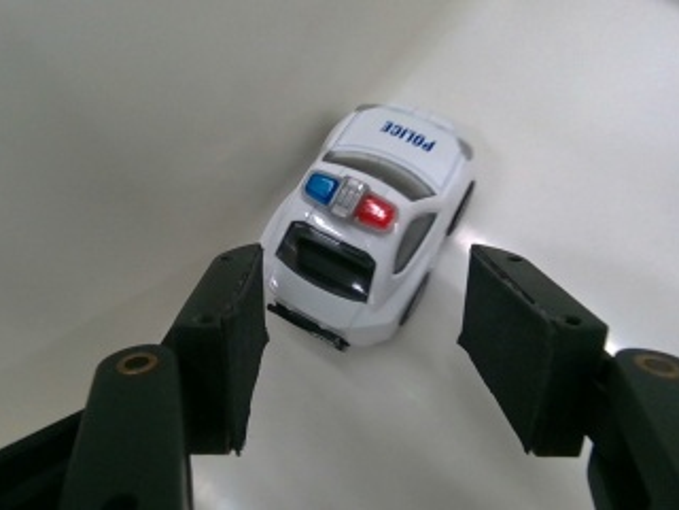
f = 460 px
Query: Compute the depth of the point at 37,262 in camera coordinates.
1) 1.9 inches 2) 3.6 inches
Result: 2) 3.6 inches
Query: Compute the depth of the toy police car at 366,226 in camera coordinates.
1) 23.0 inches 2) 7.5 inches 3) 13.1 inches 4) 4.3 inches
Result: 4) 4.3 inches
Query: Compute the depth of the point at 497,56 in camera coordinates.
1) 16.8 inches 2) 11.7 inches 3) 5.6 inches 4) 8.1 inches
Result: 3) 5.6 inches
Query: Compute the depth of the point at 506,387 in camera coordinates.
1) 1.5 inches 2) 14.8 inches 3) 6.9 inches 4) 3.2 inches
Result: 4) 3.2 inches
Query: Compute the depth of the point at 126,88 in camera coordinates.
1) 10.7 inches 2) 4.8 inches 3) 3.2 inches 4) 7.2 inches
Result: 3) 3.2 inches
Query: Compute the depth of the point at 550,392 in camera coordinates.
1) 5.8 inches 2) 2.8 inches
Result: 2) 2.8 inches
Query: How far apart are the point at 126,88 and the toy police car at 366,226 in real space, point to point?
1) 4.9 inches 2) 2.3 inches
Result: 2) 2.3 inches
Query: How far into the scene is the point at 614,319, counting from the camera?
1) 2.2 inches 2) 1.0 inches 3) 4.8 inches
Result: 3) 4.8 inches
